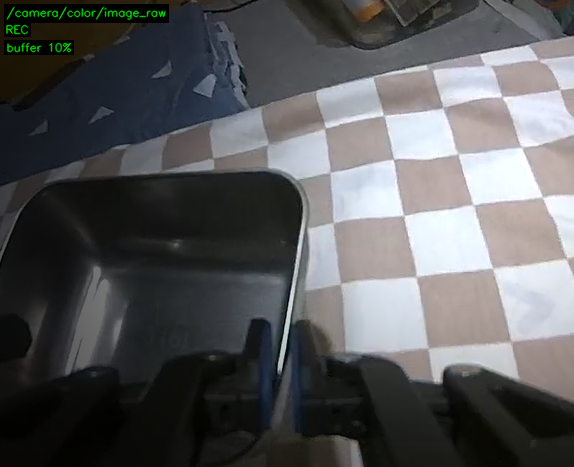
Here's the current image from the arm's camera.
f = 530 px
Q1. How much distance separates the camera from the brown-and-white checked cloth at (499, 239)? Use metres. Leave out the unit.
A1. 0.248

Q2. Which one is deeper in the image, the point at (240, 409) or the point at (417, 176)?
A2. point at (417, 176)

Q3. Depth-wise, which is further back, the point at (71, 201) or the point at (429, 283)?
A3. point at (429, 283)

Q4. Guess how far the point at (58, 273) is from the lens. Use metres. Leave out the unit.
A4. 0.203

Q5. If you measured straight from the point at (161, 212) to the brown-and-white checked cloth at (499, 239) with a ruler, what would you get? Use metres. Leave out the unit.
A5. 0.159

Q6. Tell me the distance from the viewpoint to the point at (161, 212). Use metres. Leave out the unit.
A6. 0.197

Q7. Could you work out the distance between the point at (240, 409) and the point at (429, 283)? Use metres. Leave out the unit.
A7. 0.173

